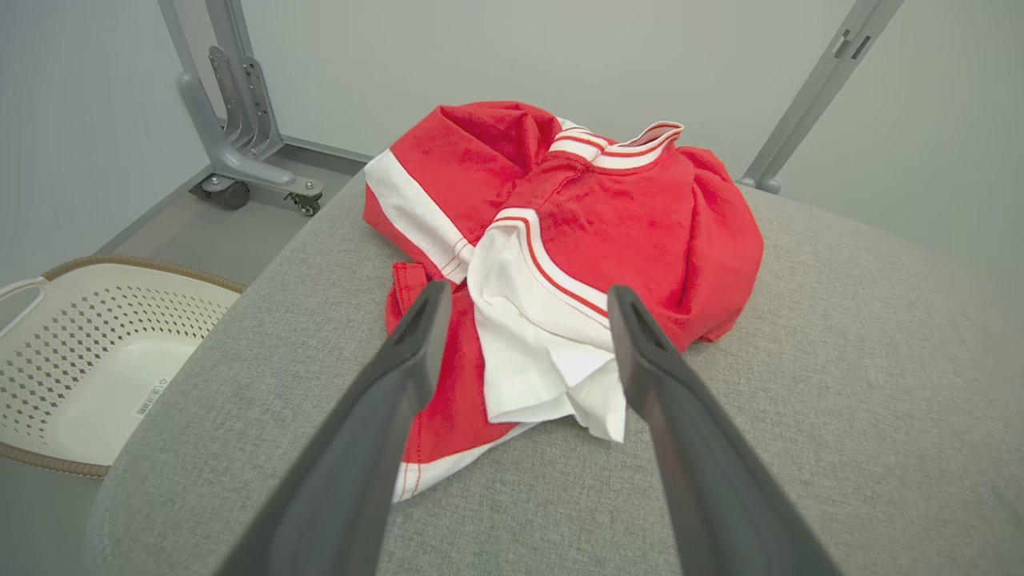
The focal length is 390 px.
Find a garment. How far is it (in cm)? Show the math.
Position in the image: (624, 217)
Edge pixels: (385, 306), (757, 275)
Size in pixels = sqrt((757 - 385)^2 + (306 - 275)^2) = 373 px
Actual size ≈ 23.1 cm
Depth = focal length * actual size / size in pixels = 390 * 23.1 / 373 = 24.2 cm
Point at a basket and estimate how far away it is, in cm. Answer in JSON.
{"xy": [103, 361], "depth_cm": 51.3}
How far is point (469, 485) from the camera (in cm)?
19.1
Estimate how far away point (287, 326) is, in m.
0.238
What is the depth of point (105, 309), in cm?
49.9
